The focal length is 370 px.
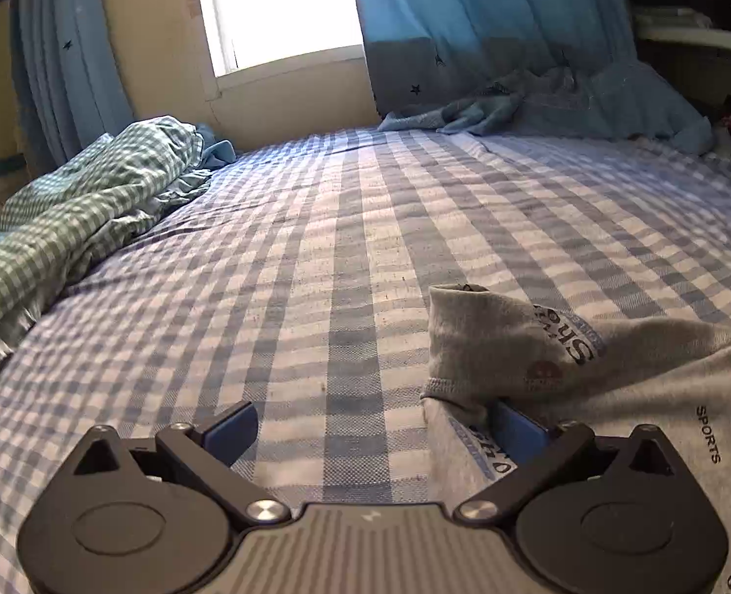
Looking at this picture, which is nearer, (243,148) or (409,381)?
(409,381)

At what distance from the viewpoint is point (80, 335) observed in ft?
0.941

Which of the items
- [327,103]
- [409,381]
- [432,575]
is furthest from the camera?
[327,103]

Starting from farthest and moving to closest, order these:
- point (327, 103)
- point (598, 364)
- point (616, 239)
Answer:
point (327, 103) → point (616, 239) → point (598, 364)

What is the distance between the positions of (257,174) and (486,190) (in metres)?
0.477

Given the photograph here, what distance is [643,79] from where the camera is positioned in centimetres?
66.0

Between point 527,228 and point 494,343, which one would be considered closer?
point 494,343

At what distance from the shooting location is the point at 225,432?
10.6 centimetres

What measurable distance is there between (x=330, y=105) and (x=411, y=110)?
0.834 feet

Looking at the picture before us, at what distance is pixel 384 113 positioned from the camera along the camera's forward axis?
0.988 m

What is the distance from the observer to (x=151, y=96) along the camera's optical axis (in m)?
0.931

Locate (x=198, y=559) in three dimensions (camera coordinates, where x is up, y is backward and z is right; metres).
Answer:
(-0.041, -0.042, -0.027)

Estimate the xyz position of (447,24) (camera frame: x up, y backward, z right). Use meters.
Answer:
(0.856, -0.881, 0.247)

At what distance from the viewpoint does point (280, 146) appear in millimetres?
974

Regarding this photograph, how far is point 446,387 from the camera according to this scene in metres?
0.139

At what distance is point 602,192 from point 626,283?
0.702 ft

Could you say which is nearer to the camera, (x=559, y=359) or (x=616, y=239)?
(x=559, y=359)

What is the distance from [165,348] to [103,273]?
29.0 cm

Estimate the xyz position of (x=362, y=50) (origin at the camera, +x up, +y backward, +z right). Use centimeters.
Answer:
(75.5, -93.1, -1.5)

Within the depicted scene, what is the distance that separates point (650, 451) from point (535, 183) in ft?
1.337

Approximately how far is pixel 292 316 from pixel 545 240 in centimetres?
21.2

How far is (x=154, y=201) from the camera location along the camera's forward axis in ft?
1.846

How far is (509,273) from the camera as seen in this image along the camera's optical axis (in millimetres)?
242
